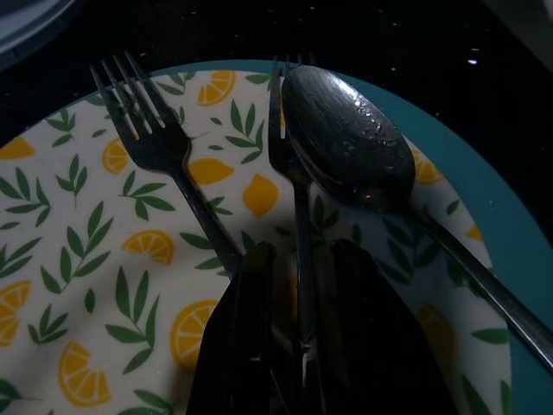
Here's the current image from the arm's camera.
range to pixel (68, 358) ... 10 cm.
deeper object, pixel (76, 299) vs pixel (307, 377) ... Pixel (76, 299).
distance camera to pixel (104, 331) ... 11 cm.
